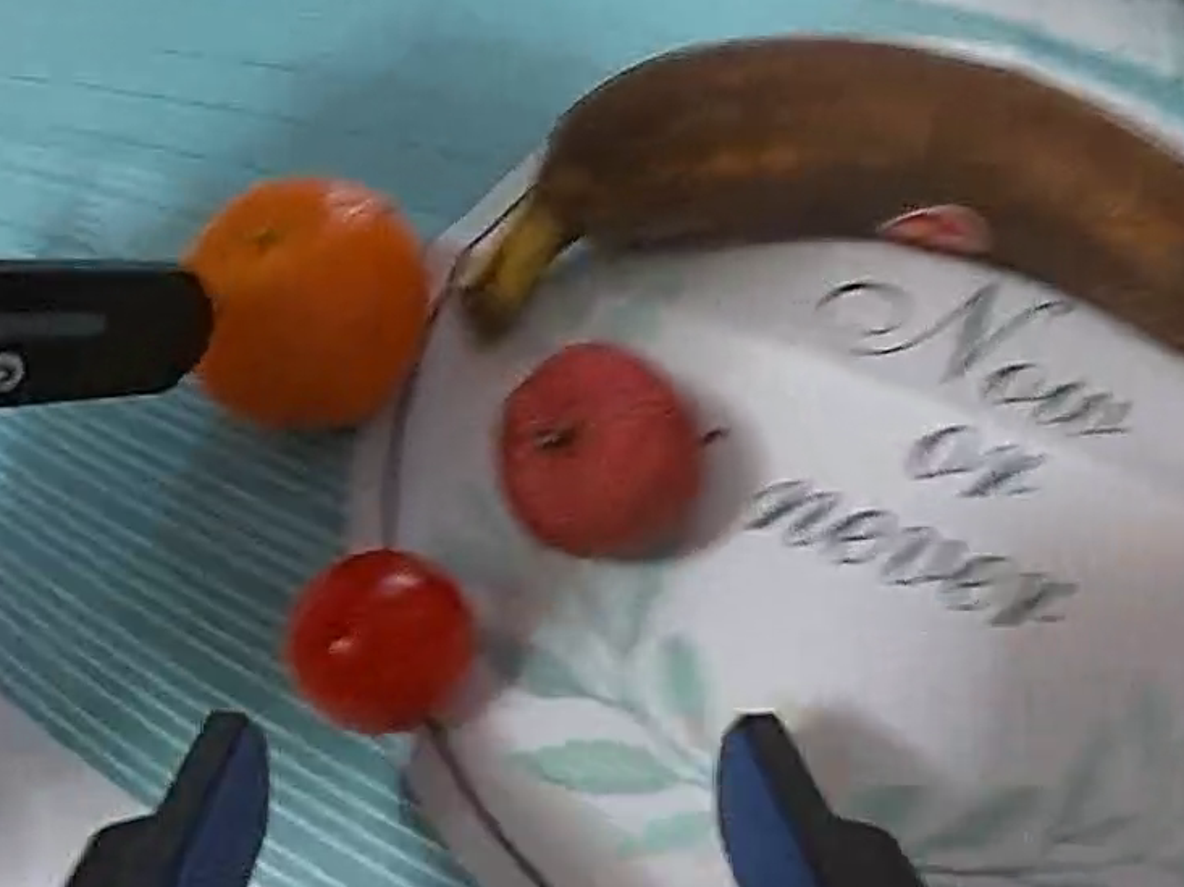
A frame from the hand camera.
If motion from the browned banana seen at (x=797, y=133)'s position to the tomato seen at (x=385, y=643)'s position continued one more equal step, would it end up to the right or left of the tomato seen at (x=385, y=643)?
Left
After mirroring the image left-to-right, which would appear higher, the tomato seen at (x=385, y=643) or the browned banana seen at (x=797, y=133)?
The browned banana
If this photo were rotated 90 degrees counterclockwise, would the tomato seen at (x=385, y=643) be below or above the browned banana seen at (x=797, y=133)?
Below
